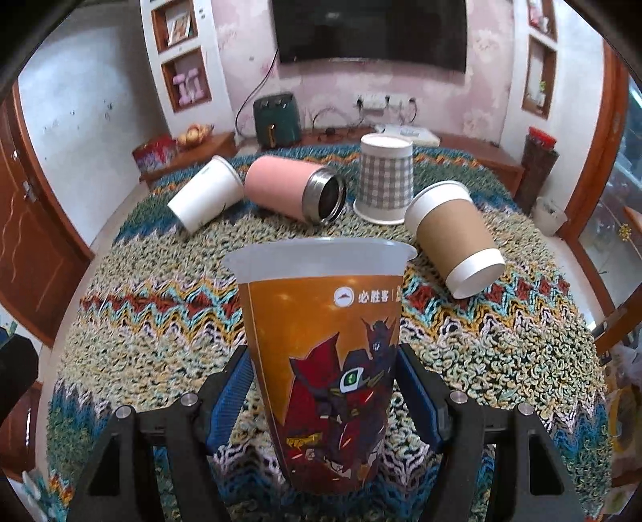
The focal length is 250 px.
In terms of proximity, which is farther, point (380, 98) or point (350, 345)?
point (380, 98)

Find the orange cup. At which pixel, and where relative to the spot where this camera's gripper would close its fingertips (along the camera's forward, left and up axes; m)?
(325, 353), offset (-0.051, 0.001, 0.014)

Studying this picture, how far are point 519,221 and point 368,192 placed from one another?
216 mm

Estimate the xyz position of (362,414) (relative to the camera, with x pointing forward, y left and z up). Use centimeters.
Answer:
(8.5, -1.5, -5.0)

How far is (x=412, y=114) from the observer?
1.187 metres

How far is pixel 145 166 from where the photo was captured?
935 millimetres

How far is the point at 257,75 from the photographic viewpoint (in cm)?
101.2

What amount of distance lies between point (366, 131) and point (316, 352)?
1459 millimetres

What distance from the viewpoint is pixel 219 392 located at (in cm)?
7.5

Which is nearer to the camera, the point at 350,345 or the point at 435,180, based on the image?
the point at 350,345

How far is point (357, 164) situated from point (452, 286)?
25.7 cm

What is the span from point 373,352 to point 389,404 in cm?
3.5

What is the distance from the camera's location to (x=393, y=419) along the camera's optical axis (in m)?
0.143

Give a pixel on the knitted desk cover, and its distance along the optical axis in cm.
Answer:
(501, 361), 15.5 cm

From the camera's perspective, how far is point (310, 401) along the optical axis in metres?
0.081

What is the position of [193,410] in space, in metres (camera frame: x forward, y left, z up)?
(0.064, 0.042, -0.040)

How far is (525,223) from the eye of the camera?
0.247 m

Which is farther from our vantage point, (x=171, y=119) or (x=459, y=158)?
(x=171, y=119)

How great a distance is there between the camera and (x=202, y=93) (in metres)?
1.009
